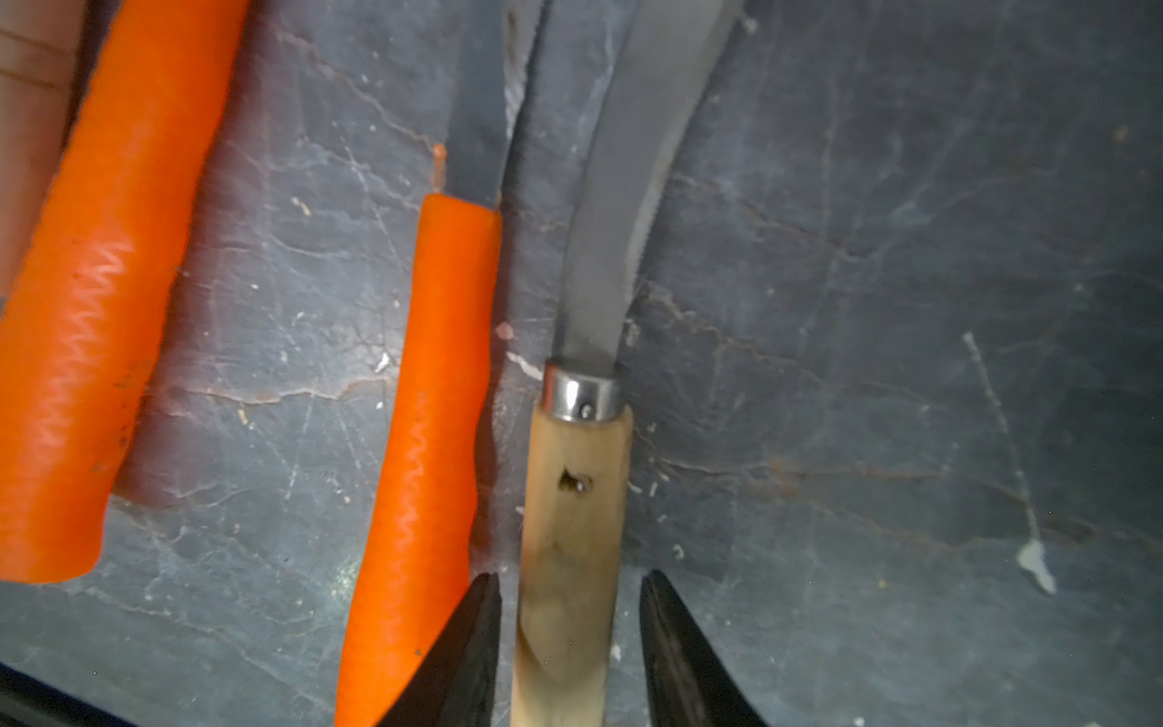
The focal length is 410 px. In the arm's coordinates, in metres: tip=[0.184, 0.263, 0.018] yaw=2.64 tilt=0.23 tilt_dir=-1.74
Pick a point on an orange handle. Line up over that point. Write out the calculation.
Orange handle: pixel (428, 440)
Spot straight below the gripper: (574, 595)
Error right in the picture ≈ -0.030 m
Error up in the picture ≈ 0.037 m
Picture right, in the arm's axes = (cos(yaw), sin(yaw)) = (cos(2.64), sin(2.64)) = (-0.877, 0.481)
Picture up, in the arm's axes = (-sin(yaw), cos(yaw)) = (-0.481, -0.877)
Move = error right * picture right + error up * picture up = -0.030 * (-0.877, 0.481) + 0.037 * (-0.481, -0.877) = (0.009, -0.047) m
Goal = tip + move = (0.184, 0.263) + (0.009, -0.047) = (0.193, 0.216) m
Length of the move = sqrt(0.009^2 + (-0.047)^2) = 0.048 m
Lined up already (within 0.02 m)? 0.048 >= 0.02, so no
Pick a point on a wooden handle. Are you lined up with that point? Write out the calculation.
Wooden handle: pixel (576, 504)
Spot straight below the gripper: (574, 595)
Error right in the picture ≈ 0.001 m
Error up in the picture ≈ 0.029 m
Picture right, in the arm's axes = (cos(yaw), sin(yaw)) = (cos(2.64), sin(2.64)) = (-0.877, 0.481)
Picture up, in the arm's axes = (-sin(yaw), cos(yaw)) = (-0.481, -0.877)
Move = error right * picture right + error up * picture up = 0.001 * (-0.877, 0.481) + 0.029 * (-0.481, -0.877) = (-0.015, -0.025) m
Goal = tip + move = (0.184, 0.263) + (-0.015, -0.025) = (0.169, 0.238) m
Length of the move = sqrt((-0.015)^2 + (-0.025)^2) = 0.029 m
Lined up (within 0.02 m)? 0.029 >= 0.02, so no
